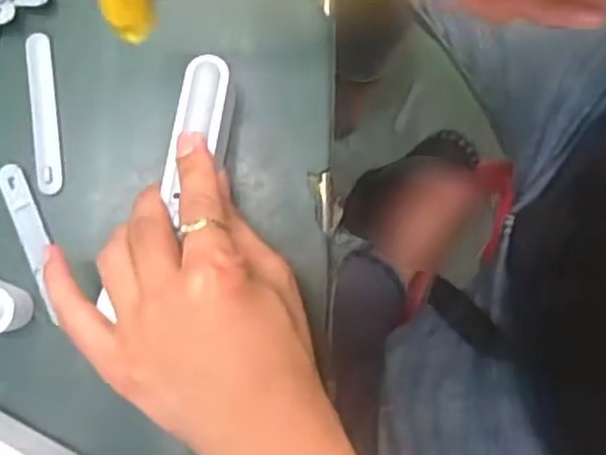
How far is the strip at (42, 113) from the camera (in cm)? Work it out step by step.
Endpoints: (38, 31), (51, 196)
Actual span ≈ 9.5 cm
Apparent span = √((51 - 38)² + (196 - 31)²) = 166 px
Focal length ≈ 740 px
Distance = focal length · actual span / apparent span = 740 · 9.5 / 166 = 42.3 cm
